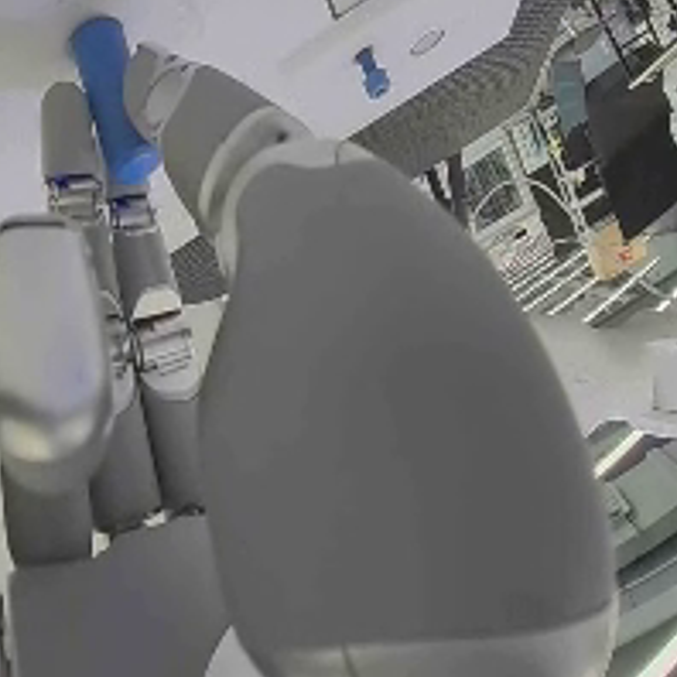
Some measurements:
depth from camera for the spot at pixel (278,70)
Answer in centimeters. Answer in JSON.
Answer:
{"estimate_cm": 20.0}
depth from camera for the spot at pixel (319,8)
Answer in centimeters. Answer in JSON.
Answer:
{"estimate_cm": 17.1}
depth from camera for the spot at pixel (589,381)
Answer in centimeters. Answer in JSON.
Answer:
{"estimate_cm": 41.9}
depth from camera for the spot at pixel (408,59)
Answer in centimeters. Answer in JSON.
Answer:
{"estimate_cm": 26.4}
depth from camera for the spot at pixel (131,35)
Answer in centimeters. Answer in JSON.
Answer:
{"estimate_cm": 13.0}
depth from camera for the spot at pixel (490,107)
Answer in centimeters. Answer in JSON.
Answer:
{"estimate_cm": 52.4}
